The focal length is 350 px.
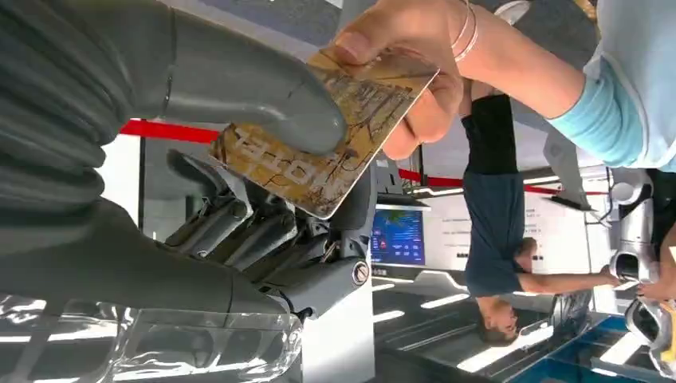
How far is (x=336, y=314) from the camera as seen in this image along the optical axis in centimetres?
333.8

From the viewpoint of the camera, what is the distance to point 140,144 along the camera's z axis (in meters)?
2.96

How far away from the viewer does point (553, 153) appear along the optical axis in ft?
8.76

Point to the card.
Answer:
(325, 182)
